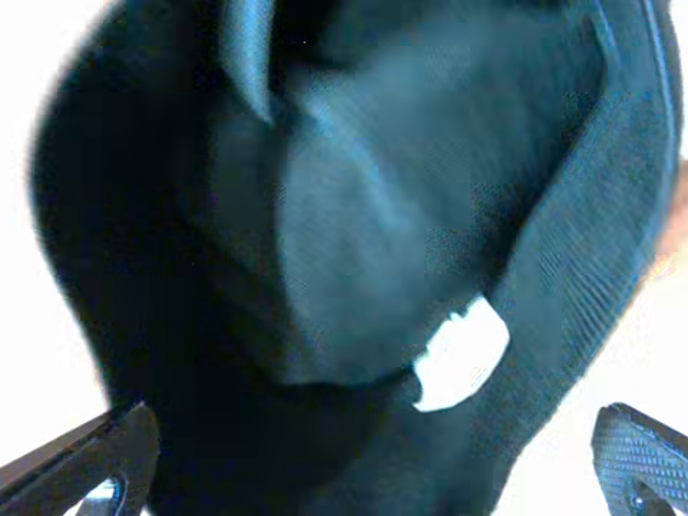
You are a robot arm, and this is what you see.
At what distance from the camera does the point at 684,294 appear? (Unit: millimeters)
193 mm.
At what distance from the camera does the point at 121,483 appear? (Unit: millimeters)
86 mm.
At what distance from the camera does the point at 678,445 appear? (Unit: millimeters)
68 mm.
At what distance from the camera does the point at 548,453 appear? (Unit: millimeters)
231 mm.
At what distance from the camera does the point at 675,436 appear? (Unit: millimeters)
71 mm.
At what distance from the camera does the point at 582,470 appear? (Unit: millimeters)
220 mm.
